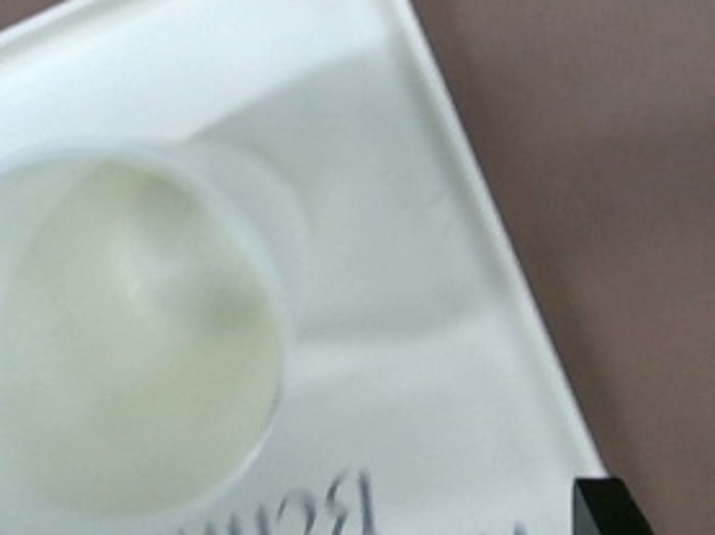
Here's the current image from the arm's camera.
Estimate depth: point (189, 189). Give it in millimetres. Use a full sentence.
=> The camera sees point (189, 189) at a depth of 270 millimetres.
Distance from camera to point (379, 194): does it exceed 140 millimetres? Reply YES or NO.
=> YES.
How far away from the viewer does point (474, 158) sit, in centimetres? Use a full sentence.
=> The distance between the lens and point (474, 158) is 26.0 centimetres.
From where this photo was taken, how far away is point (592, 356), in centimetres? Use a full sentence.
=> The camera sees point (592, 356) at a depth of 27.0 centimetres.
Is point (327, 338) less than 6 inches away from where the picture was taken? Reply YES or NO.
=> NO.
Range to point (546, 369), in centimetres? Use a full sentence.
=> Seen from the camera, point (546, 369) lies at a depth of 26.7 centimetres.
